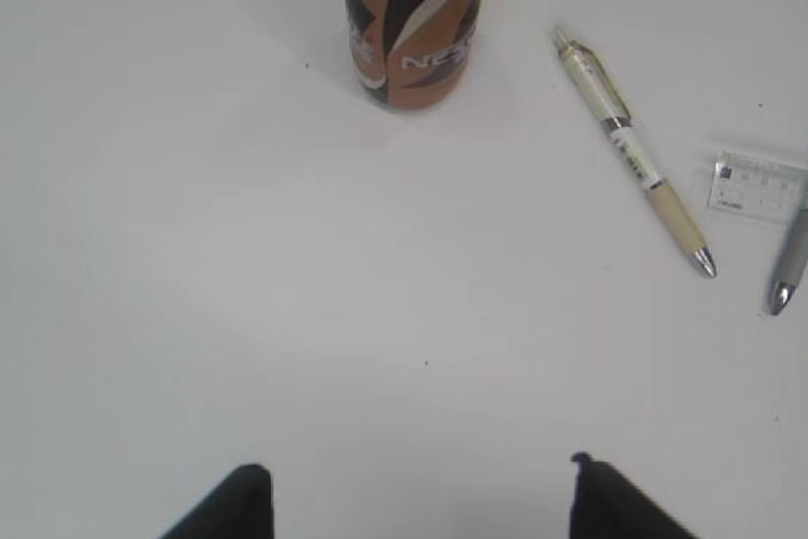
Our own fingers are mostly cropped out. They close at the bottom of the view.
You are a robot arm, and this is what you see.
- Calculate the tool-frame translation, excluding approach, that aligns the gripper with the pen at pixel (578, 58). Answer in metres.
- Shift 0.08 metres to the right and 0.07 metres up.
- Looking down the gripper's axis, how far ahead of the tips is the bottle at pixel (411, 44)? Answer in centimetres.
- 21 centimetres along the approach axis.
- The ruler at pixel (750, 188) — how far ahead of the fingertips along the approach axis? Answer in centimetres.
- Roughly 27 centimetres.
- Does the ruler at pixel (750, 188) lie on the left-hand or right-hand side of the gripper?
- Right for the ruler at pixel (750, 188).
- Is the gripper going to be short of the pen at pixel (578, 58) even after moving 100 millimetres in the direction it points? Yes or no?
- yes
